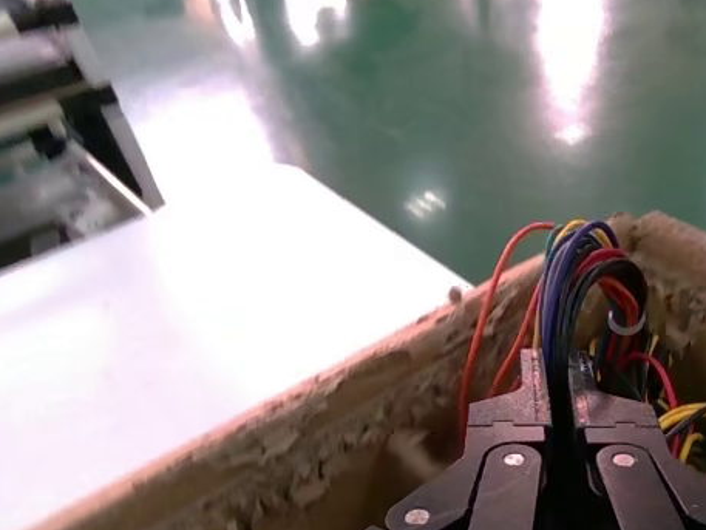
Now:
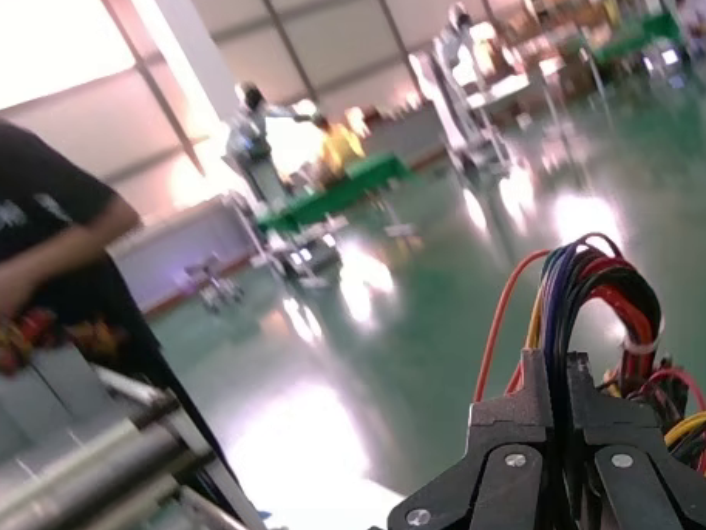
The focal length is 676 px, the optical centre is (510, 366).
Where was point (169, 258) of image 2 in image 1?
out of view
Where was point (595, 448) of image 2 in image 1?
on the gripper
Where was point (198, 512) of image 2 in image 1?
[85, 173]
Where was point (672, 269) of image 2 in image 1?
[651, 78]
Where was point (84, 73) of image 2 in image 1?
out of view
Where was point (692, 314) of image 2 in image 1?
[657, 130]
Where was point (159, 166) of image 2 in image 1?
out of view
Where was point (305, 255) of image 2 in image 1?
out of view
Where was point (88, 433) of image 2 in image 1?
out of view
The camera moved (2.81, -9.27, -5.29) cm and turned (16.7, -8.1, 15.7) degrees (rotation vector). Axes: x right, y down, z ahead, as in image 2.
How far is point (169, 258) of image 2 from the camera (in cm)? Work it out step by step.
Match in image 1: out of view, so can't triangulate
Estimated depth ≈ 586.2 cm
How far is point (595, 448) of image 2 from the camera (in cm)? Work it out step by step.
Match in image 1: it moves with the camera, so can't triangulate
Estimated depth ≈ 12.3 cm
